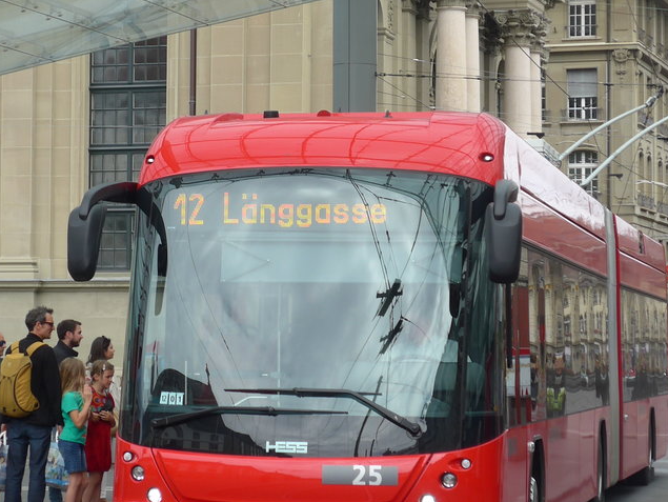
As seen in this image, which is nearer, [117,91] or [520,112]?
[117,91]

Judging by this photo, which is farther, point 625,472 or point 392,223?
point 625,472

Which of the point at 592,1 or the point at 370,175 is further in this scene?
the point at 592,1

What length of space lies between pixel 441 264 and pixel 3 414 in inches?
182

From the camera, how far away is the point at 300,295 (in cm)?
1102

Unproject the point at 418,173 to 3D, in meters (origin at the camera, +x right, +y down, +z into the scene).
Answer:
(0.54, -0.50, 11.39)

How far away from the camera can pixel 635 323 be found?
2117 centimetres

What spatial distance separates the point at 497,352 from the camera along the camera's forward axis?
11315 mm

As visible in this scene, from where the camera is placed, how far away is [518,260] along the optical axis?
10.6 meters

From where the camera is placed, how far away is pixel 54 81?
146ft

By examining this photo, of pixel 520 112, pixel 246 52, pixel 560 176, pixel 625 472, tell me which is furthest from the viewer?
pixel 520 112

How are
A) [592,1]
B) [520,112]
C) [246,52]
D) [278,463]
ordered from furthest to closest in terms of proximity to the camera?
[592,1]
[520,112]
[246,52]
[278,463]

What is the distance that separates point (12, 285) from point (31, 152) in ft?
11.0

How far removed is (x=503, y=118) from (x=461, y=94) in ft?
25.7

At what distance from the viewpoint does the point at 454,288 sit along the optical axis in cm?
1106

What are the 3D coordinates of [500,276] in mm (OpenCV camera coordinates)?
(993, 151, 10681)

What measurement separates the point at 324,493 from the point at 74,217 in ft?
7.63

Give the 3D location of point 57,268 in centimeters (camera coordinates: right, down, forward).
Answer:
(-683, 44, 4393)

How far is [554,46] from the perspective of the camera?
77424 mm

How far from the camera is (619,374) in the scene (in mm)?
19054

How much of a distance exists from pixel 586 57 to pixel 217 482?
2682 inches

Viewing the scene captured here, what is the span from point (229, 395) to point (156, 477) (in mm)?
682

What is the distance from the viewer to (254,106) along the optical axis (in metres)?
43.0
